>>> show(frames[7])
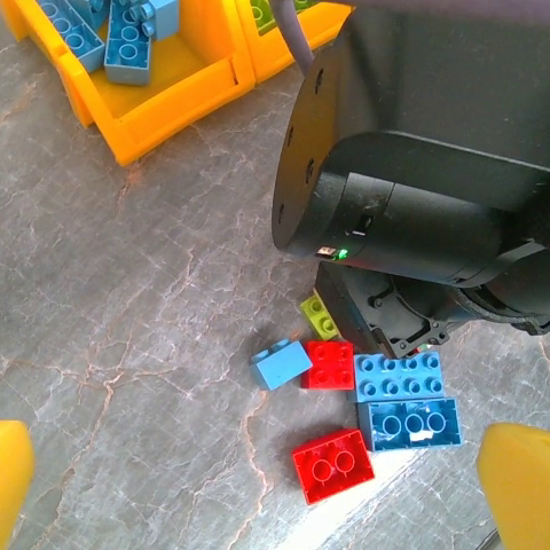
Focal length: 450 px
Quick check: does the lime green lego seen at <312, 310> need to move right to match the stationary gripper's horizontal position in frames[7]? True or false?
false

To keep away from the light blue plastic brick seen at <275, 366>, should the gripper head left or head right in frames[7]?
left

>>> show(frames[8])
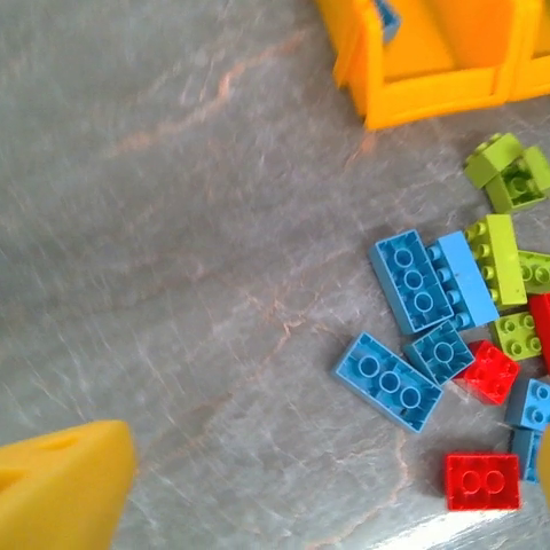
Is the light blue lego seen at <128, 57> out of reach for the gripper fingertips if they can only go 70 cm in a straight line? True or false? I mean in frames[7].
false

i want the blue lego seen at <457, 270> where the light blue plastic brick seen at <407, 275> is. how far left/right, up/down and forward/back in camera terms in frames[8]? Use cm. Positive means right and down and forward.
-3.2, +0.4, +0.8

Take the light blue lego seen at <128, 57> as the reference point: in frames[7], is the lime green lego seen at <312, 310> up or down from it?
down

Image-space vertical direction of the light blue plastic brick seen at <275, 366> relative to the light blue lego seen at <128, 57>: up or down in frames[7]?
down

